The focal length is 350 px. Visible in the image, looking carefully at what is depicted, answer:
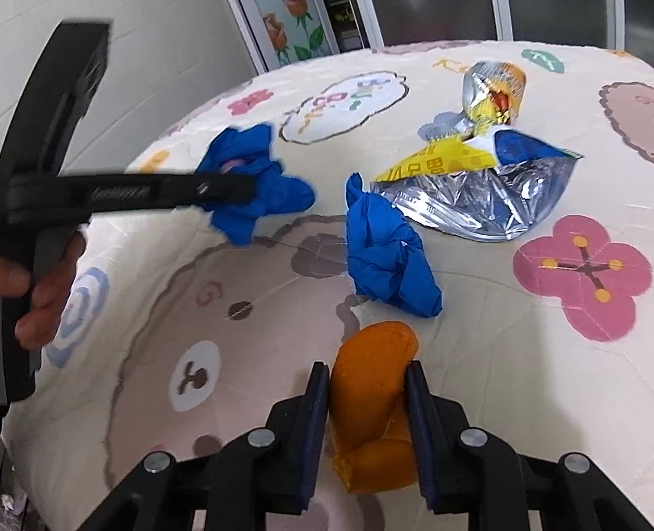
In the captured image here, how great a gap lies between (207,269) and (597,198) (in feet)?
0.927

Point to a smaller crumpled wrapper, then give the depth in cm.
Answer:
(493, 90), 20.5 cm

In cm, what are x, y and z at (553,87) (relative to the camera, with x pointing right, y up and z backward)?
(24.6, 20.7, -29.3)

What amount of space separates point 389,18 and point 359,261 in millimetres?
1281

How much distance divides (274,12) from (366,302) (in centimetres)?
228.4

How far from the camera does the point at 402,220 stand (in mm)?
177

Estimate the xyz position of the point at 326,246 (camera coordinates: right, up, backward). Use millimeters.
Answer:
(0, 12, -226)

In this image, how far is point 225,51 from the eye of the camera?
1607 millimetres

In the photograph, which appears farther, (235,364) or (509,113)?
(509,113)

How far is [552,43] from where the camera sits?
870 millimetres

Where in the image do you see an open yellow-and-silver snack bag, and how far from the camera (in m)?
(481,187), 0.188 m

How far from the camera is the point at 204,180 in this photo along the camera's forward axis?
0.571ft

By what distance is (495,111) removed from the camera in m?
0.203

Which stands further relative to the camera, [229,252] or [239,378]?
[229,252]

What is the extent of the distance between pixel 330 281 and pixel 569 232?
5.78 inches

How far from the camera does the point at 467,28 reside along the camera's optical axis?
0.974 meters

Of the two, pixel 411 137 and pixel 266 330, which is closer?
pixel 266 330

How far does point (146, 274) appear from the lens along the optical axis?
0.923 ft

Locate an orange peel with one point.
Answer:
[374,379]

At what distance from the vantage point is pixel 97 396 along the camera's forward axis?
0.666 feet
